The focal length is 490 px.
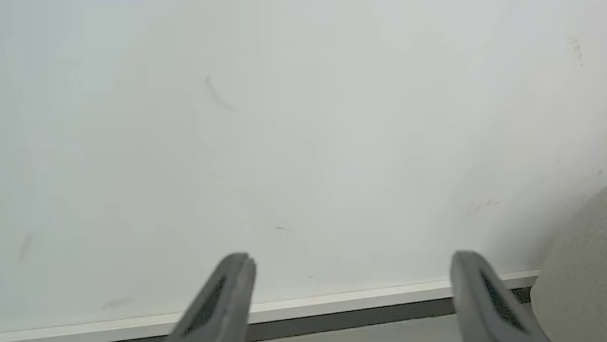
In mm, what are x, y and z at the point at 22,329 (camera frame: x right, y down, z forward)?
(-351, 198, 612)

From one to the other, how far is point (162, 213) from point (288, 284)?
20.6cm

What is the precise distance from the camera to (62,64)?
482mm

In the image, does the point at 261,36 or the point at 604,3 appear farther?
the point at 604,3

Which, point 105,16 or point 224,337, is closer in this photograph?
point 224,337

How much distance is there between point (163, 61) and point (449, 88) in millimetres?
321

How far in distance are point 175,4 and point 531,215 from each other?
0.57 m

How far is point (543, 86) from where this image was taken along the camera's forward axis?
616mm

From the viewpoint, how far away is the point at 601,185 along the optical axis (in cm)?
73.1

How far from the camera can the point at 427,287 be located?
2.427ft

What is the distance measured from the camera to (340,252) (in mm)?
671

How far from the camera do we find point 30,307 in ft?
1.98

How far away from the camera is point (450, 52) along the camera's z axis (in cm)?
56.4

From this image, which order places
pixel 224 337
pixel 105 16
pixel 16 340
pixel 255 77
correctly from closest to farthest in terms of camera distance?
pixel 224 337 < pixel 105 16 < pixel 255 77 < pixel 16 340

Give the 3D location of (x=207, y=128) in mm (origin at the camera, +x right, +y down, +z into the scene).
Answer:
(-101, -44, 544)

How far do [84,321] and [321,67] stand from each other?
1.434 ft

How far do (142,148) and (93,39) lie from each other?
0.12m

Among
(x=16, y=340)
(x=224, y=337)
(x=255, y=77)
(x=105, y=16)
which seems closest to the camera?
(x=224, y=337)

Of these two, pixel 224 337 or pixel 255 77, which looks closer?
pixel 224 337

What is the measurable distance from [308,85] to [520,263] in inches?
19.27

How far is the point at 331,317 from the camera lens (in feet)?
2.38

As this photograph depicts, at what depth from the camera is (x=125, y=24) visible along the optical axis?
1.568ft

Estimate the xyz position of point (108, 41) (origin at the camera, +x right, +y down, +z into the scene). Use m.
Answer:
(-0.179, -0.119, 0.481)
